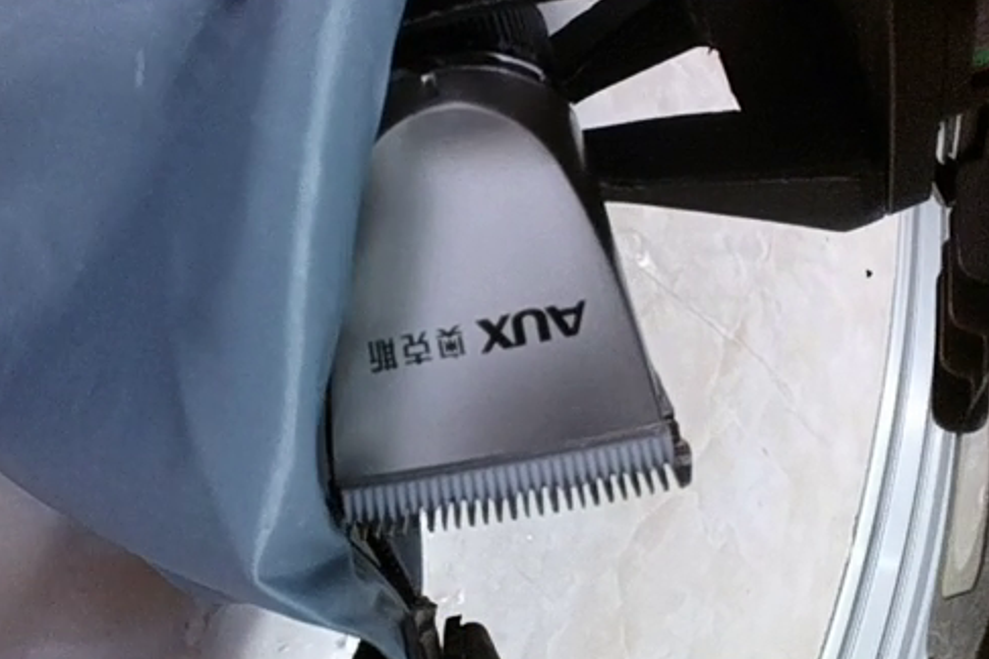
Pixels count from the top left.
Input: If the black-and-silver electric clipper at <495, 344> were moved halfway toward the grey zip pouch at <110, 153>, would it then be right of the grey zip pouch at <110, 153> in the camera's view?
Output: Yes.
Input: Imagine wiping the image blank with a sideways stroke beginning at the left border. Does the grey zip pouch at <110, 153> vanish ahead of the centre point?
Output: Yes.
